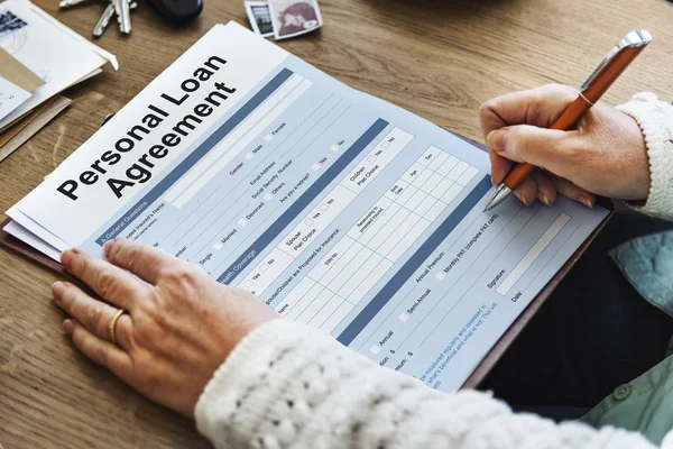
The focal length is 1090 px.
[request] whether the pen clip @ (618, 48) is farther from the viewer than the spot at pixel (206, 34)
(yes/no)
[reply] no
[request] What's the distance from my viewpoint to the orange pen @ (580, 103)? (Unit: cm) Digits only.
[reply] 60.8
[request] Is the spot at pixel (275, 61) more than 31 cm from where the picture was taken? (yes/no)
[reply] yes
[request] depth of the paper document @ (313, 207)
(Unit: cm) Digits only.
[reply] 62.3
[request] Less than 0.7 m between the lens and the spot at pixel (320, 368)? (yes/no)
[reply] yes
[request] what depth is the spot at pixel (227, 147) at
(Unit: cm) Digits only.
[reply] 64.4
